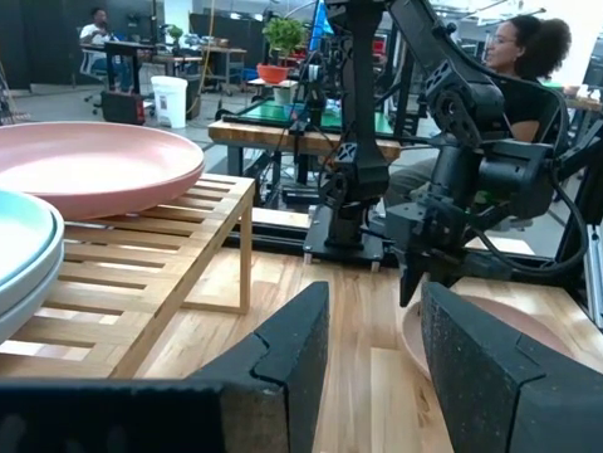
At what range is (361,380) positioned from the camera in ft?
1.363

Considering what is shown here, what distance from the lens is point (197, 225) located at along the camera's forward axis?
33.5 centimetres

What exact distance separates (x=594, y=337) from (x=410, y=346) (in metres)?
0.266

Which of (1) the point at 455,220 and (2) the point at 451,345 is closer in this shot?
(2) the point at 451,345

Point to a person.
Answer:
[529, 63]

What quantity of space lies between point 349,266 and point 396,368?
8.85 inches

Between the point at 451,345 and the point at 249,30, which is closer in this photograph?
the point at 451,345

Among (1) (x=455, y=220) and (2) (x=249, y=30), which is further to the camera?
(2) (x=249, y=30)

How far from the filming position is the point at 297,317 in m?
0.081

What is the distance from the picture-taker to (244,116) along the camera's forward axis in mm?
1803

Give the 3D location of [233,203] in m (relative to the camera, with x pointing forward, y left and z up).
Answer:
(0.389, 0.063, 0.022)

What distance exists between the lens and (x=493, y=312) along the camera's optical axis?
1.725 ft

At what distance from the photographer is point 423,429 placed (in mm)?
362

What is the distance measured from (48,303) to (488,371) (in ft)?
0.767

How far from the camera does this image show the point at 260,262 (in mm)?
631

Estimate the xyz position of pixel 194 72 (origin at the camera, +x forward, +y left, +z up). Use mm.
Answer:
(4725, 1197, 1734)

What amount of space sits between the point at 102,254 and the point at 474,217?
346 mm

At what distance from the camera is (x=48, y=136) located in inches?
15.46
